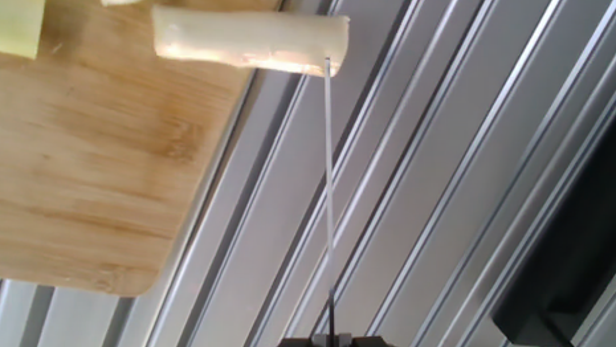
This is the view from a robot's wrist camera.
The distance between the lens and the spot at x=566, y=40 is 323 mm.
The distance between the lens and the spot at x=81, y=127 is 256 mm.
The distance between the lens and the spot at x=213, y=68 is 259 mm.
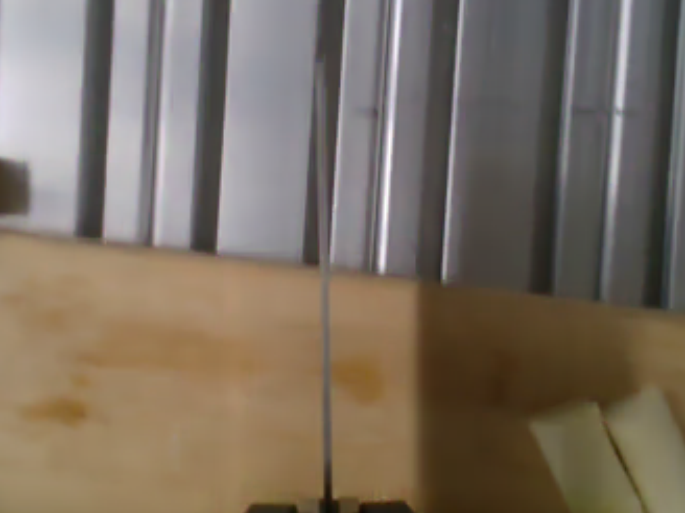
The distance between the lens and the spot at x=24, y=305 is 306 mm.
The distance between the lens and the spot at x=234, y=267 is 307 mm.
The distance between the lens and the spot at x=548, y=169 is 324 mm.
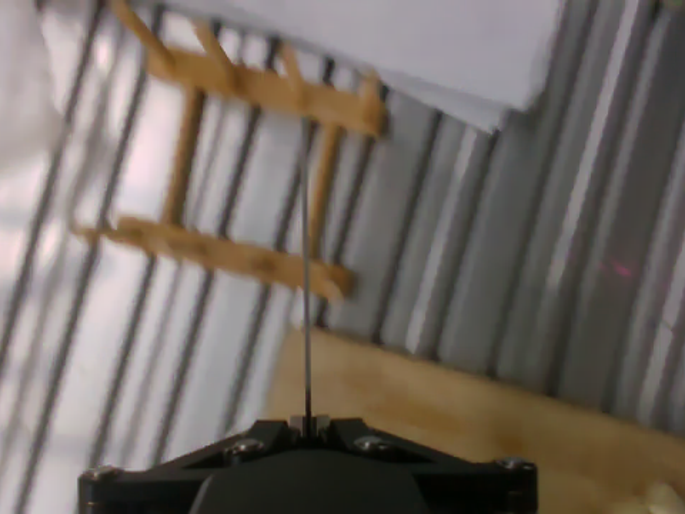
The distance between the lens and the spot at x=99, y=46 is 424 mm.
The distance between the lens and the spot at x=320, y=277 is 410 mm.
The distance between the lens and the spot at x=370, y=57 is 418 mm.
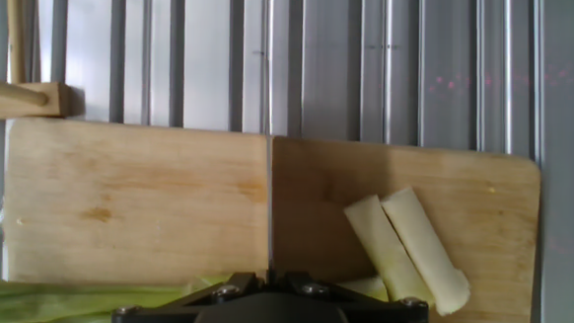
The distance between the lens and the spot at x=457, y=226 is 275 mm.
The distance between the lens and the spot at x=497, y=137 is 292 mm.
The distance between the lens and the spot at x=507, y=194 is 275 mm.
